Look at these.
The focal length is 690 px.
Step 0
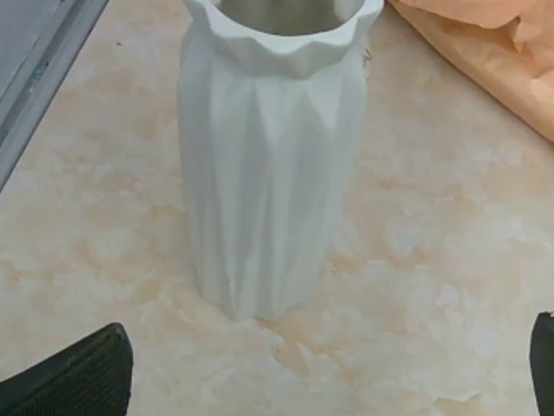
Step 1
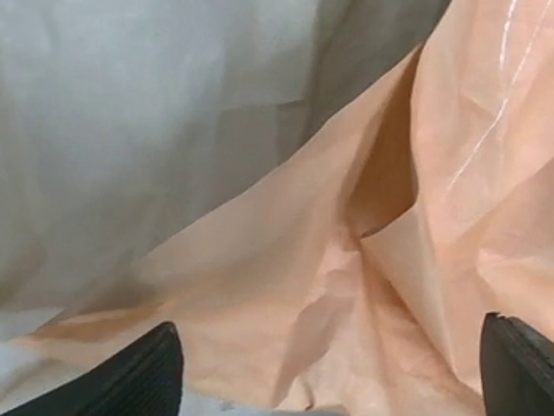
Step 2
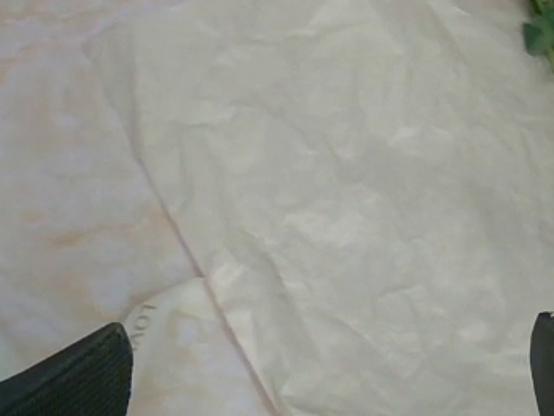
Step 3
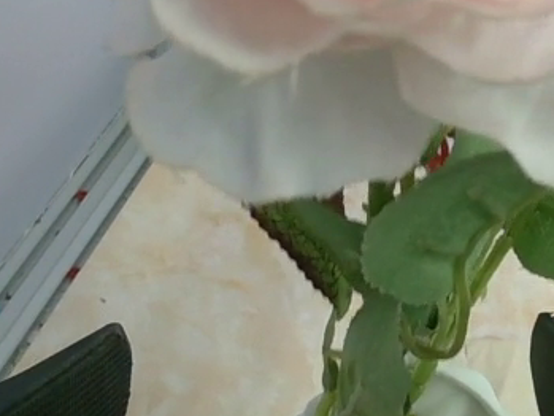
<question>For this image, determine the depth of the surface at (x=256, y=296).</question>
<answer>48.4 cm</answer>
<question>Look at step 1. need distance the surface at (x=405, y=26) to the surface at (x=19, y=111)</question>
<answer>12.6 cm</answer>
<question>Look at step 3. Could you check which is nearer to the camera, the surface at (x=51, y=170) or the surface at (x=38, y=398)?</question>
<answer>the surface at (x=38, y=398)</answer>
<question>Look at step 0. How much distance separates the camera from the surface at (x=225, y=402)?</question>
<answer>40.1 cm</answer>
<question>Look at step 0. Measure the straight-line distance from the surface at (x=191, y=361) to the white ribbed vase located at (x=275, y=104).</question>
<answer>21.5 cm</answer>
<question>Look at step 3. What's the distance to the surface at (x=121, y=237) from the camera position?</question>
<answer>48.8 cm</answer>
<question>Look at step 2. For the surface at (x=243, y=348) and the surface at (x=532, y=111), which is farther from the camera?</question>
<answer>the surface at (x=532, y=111)</answer>
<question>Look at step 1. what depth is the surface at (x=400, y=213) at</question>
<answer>20.3 cm</answer>
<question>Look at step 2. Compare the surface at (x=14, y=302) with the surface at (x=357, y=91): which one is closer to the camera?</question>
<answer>the surface at (x=14, y=302)</answer>
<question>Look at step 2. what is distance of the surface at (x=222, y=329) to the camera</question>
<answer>41.4 cm</answer>
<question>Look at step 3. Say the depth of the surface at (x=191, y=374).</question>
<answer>43.6 cm</answer>
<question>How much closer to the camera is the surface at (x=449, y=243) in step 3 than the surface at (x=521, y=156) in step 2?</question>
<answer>40.4 cm</answer>
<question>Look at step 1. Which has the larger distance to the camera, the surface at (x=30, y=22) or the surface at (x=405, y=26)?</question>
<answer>the surface at (x=405, y=26)</answer>
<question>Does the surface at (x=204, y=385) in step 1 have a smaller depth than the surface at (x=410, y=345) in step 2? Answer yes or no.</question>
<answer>yes</answer>
